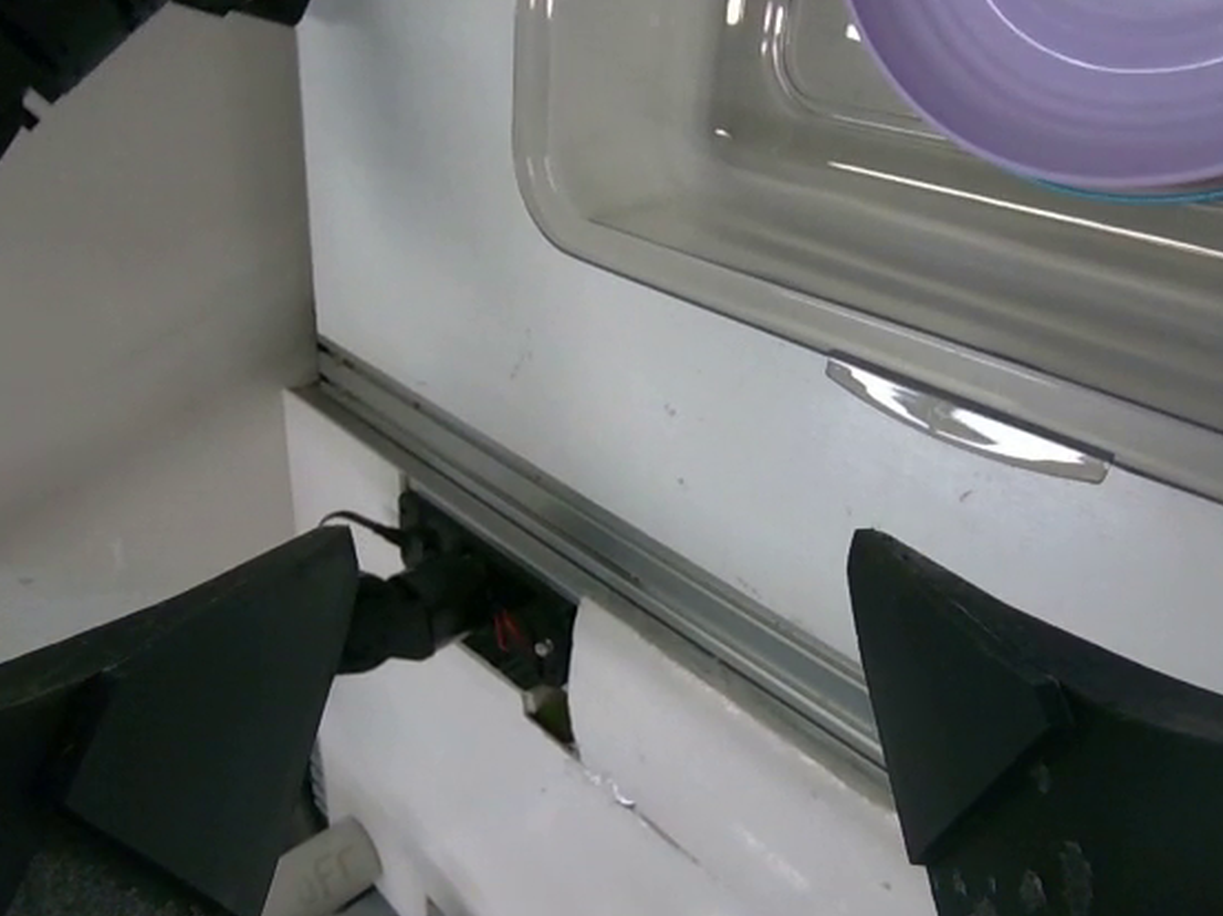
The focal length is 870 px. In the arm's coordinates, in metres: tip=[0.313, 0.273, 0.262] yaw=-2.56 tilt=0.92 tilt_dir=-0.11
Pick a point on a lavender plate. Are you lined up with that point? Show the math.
Lavender plate: at (1115, 51)
Spot straight below the gripper: (997, 376)
Offset right in the picture ≈ 0.005 m
Offset up in the picture ≈ 0.089 m
Picture right, in the arm's axes = (cos(yaw), sin(yaw)) = (cos(-2.56), sin(-2.56)) = (-0.836, -0.549)
Picture up, in the arm's axes = (-sin(yaw), cos(yaw)) = (0.549, -0.836)
Move = offset right × picture right + offset up × picture up = 0.005 × (-0.836, -0.549) + 0.089 × (0.549, -0.836) = (0.045, -0.077) m
Target = tip + move = (0.313, 0.273) + (0.045, -0.077) = (0.358, 0.196) m
Length of the move = √(0.045² + (-0.077)²) = 0.089 m
Lined up (within 0.02 m)? 0.089 ≥ 0.02, so no
